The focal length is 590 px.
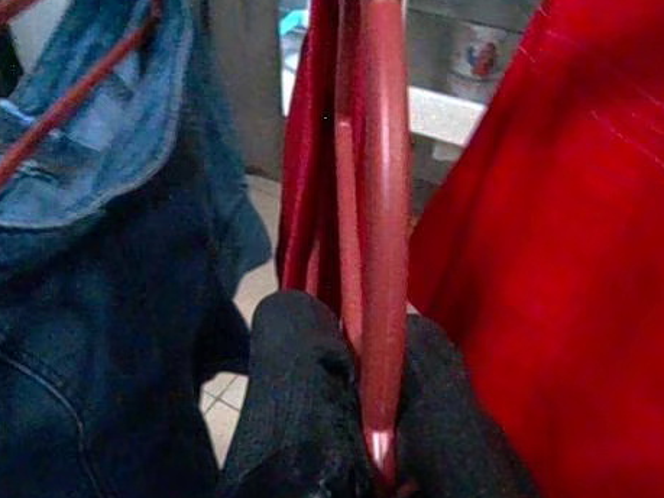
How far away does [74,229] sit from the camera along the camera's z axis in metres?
0.195

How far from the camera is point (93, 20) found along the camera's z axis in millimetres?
311

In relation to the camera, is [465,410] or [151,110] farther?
[151,110]

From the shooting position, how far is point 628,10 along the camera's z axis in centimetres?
20.9

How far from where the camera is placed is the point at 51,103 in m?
0.300

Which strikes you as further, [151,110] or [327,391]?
[151,110]

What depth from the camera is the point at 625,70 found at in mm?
213

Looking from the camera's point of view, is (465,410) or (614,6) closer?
(465,410)

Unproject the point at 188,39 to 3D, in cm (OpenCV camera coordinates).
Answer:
(-6.6, -9.6, 27.0)

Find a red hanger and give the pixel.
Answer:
(384, 196)

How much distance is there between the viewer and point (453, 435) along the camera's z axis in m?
0.063

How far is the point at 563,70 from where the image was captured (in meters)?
0.234

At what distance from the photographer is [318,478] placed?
0.182 ft

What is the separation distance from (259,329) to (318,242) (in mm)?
66

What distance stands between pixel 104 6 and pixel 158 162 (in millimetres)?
138

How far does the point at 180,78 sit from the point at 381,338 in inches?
8.61

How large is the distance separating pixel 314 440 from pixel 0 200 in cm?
25.4

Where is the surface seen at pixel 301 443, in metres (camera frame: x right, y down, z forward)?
(-0.003, 0.020, 0.058)
